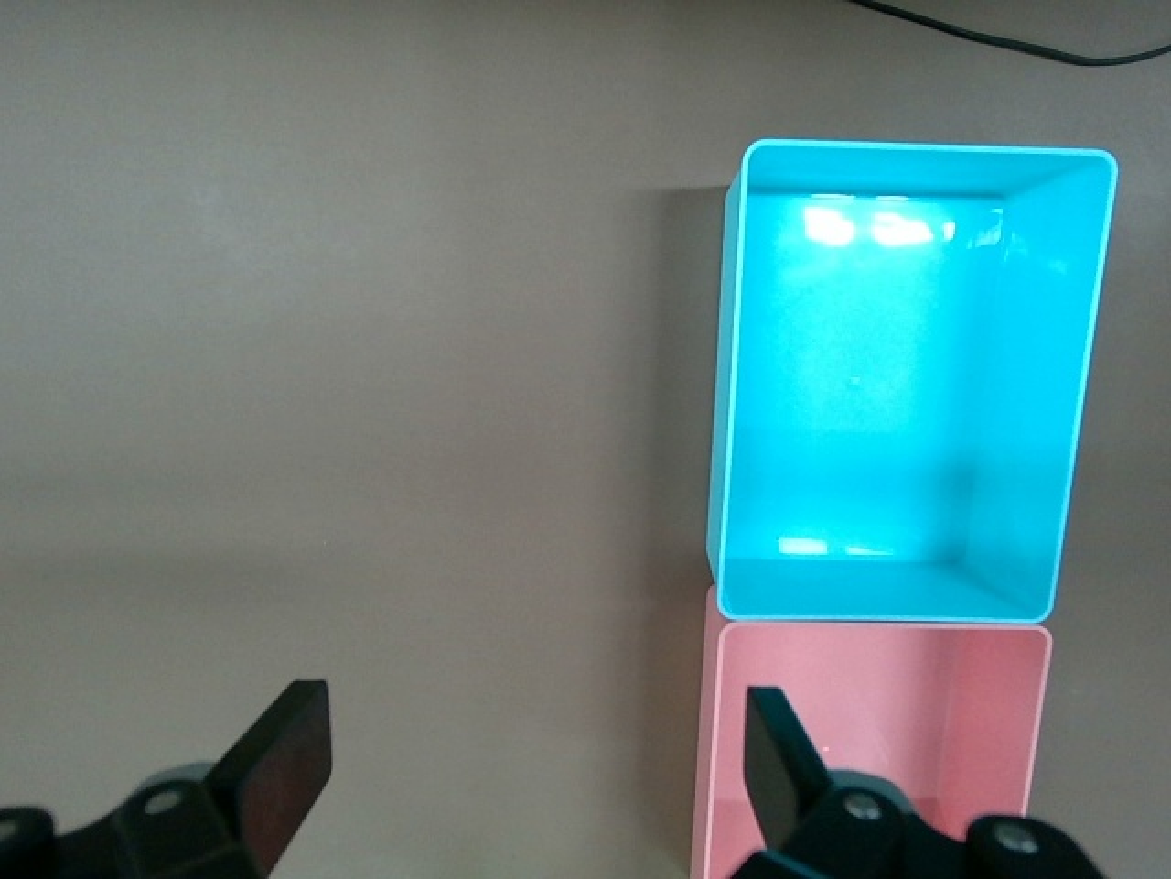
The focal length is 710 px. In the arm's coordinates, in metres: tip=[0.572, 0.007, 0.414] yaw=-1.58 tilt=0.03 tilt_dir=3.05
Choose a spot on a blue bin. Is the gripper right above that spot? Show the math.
Blue bin: pixel (729, 367)
Where the gripper would land: (573, 441)
Gap right in the image ≈ 0.110 m
Gap up in the image ≈ 0.062 m
Image right, in the arm's axes = (cos(yaw), sin(yaw)) = (cos(-1.58), sin(-1.58)) = (-0.009, -1.000)
Image up, in the arm's axes = (-sin(yaw), cos(yaw)) = (1.000, -0.009)
Move = gap right × image right + gap up × image up = 0.110 × (-0.009, -1.000) + 0.062 × (1.000, -0.009) = (0.061, -0.111) m
Goal = tip + move = (0.572, 0.007) + (0.061, -0.111) = (0.633, -0.104) m
Length of the move = √(0.061² + (-0.111)²) = 0.127 m
Lined up (within 0.02 m)? 0.127 ≥ 0.02, so no
